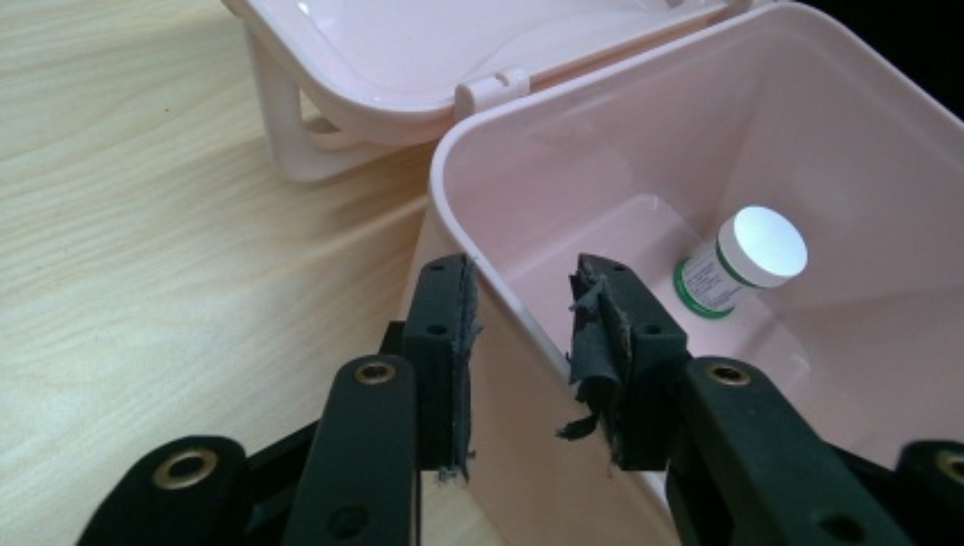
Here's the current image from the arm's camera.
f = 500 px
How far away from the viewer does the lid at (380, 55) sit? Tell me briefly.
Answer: That's 18.1cm.
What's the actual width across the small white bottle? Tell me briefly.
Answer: Somewhere near 3.2cm.
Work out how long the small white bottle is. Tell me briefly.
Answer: Maybe 6.4cm.
